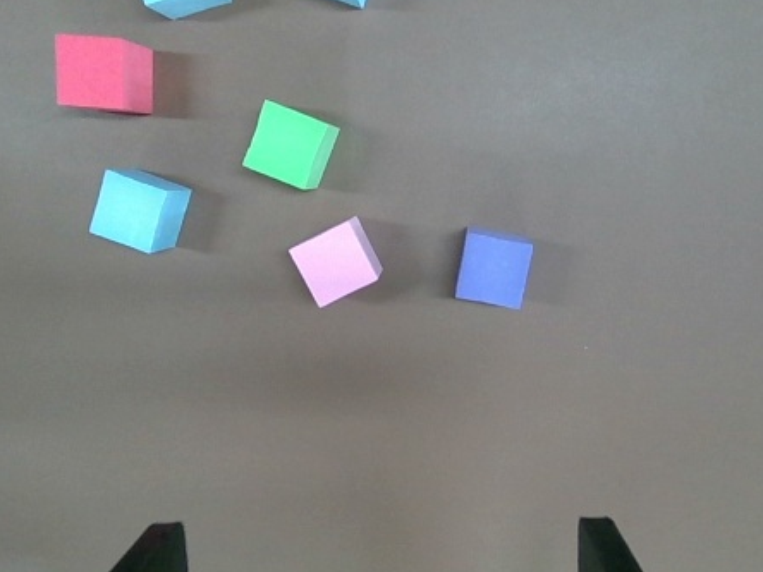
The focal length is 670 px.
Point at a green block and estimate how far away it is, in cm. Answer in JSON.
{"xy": [291, 148], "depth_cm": 58.2}
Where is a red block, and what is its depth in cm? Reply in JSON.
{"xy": [103, 73], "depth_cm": 57.2}
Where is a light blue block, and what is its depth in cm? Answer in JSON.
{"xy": [141, 205], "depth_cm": 59.6}
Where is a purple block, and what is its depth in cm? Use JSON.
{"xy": [337, 261], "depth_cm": 59.7}
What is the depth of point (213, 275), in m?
0.668
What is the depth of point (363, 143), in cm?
63.7
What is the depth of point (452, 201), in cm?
64.4
